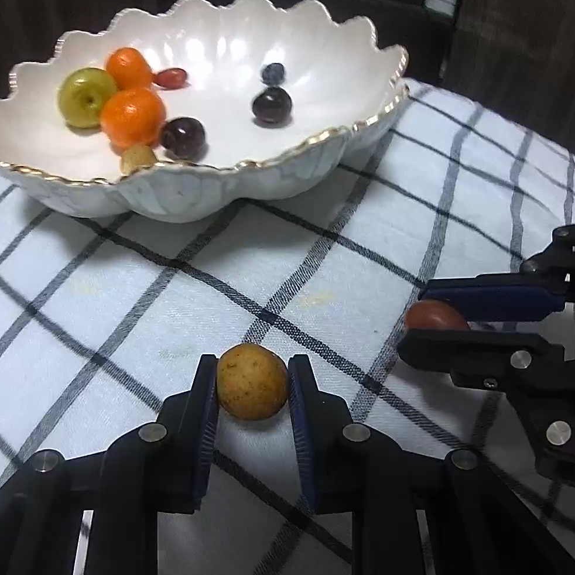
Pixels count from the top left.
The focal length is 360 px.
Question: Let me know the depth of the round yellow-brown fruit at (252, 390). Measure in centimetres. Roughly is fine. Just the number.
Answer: 10

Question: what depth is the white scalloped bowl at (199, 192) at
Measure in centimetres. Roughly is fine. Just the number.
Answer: 13

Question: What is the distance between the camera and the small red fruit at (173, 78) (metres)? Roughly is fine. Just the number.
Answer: 0.26

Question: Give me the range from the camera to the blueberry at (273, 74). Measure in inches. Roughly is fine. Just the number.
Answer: 10

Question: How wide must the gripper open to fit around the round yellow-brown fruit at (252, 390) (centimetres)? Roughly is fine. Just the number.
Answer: 2

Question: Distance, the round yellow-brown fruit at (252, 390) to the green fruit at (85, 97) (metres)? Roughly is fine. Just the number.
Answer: 0.23

